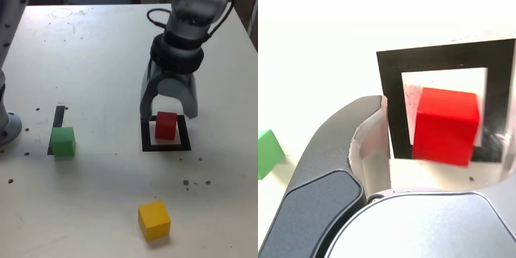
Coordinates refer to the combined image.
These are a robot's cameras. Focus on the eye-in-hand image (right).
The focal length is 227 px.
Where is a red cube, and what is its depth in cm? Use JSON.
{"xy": [445, 124], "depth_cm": 14.7}
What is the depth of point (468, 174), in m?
0.213
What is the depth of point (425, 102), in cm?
15.8
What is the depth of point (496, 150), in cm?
19.2
